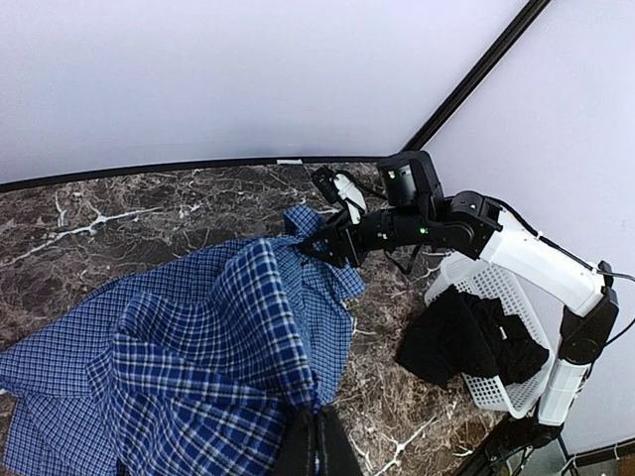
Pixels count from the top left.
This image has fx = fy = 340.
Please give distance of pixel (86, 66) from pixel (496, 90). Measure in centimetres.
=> Around 86.8 centimetres
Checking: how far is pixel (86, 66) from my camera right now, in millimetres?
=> Around 357 millimetres
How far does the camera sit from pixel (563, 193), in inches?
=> Around 24.6 inches
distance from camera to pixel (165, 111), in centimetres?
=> Around 49.9 centimetres
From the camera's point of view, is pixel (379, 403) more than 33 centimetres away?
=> Yes
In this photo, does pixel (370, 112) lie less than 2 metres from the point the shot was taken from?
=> Yes
